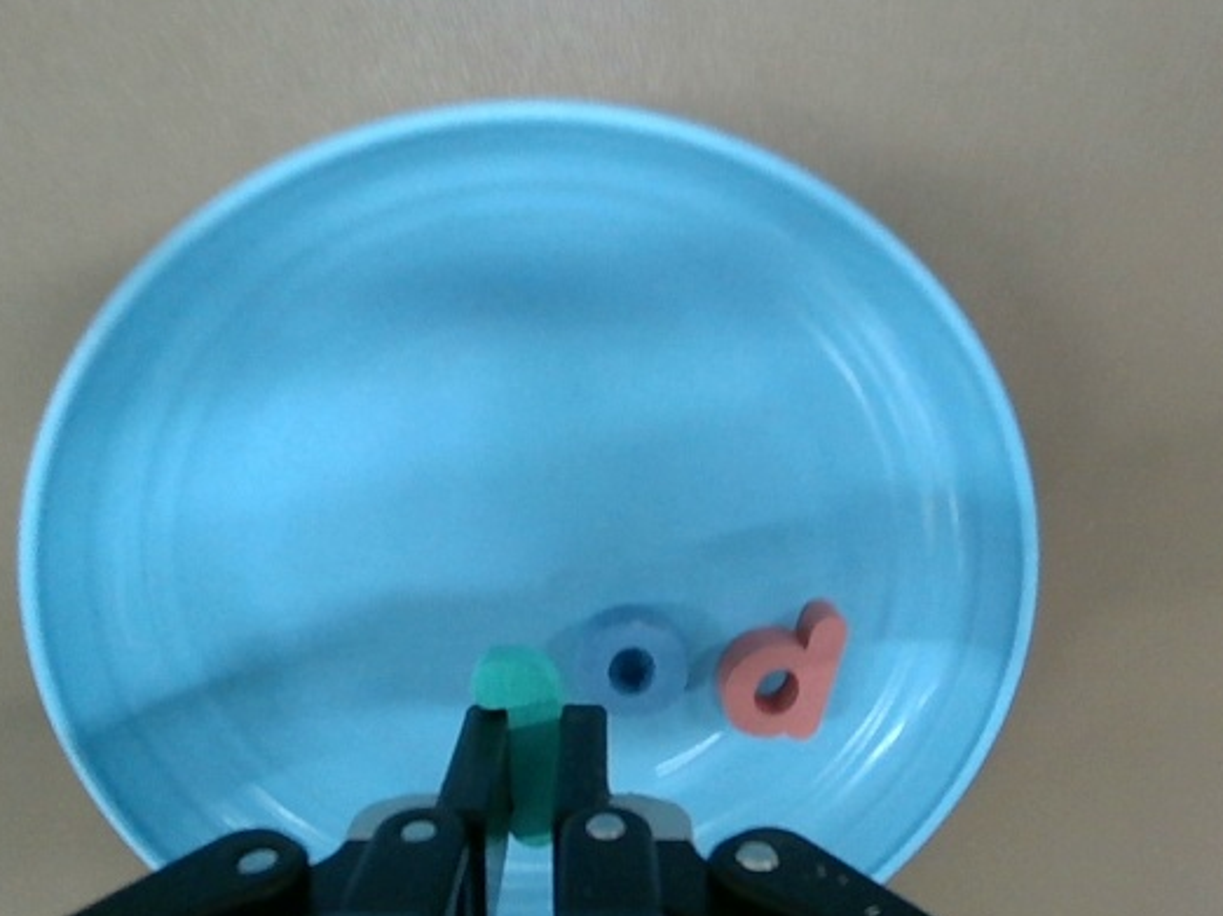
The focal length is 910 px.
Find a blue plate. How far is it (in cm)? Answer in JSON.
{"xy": [502, 371], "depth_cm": 18.5}
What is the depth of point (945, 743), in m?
0.20
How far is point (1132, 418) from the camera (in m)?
0.20
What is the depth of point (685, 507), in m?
0.20
